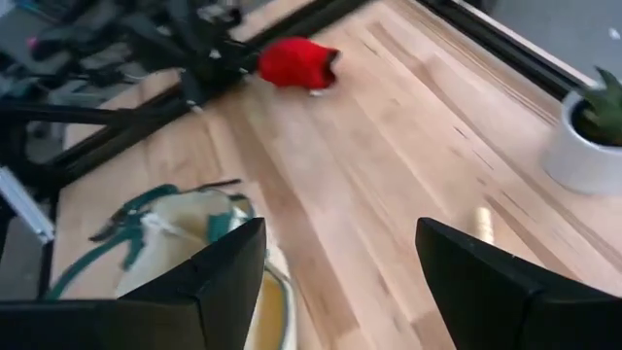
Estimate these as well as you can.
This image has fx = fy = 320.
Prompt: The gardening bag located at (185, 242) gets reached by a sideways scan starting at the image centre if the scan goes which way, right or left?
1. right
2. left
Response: 2.

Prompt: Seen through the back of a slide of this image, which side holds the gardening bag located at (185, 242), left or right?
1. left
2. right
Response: 2.

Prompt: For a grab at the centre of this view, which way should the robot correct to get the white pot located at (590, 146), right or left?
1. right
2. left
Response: 1.

